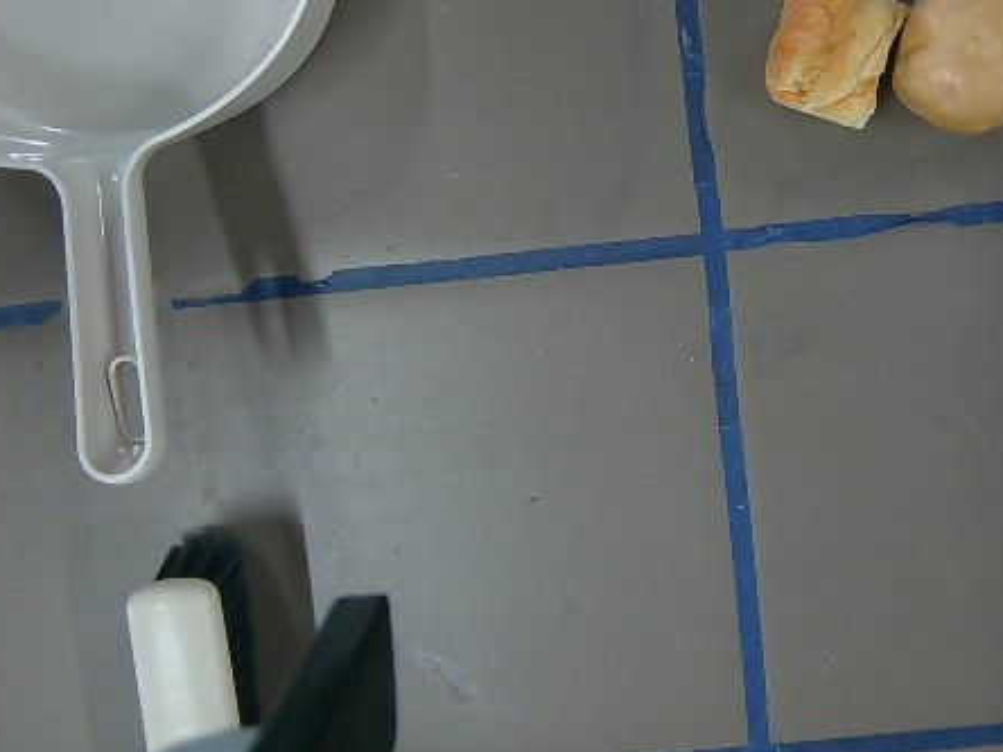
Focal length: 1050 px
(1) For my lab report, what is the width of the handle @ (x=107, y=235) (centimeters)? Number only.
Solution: 3
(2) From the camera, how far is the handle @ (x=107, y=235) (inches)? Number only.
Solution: 16
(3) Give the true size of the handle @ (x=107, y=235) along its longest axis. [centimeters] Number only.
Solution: 13
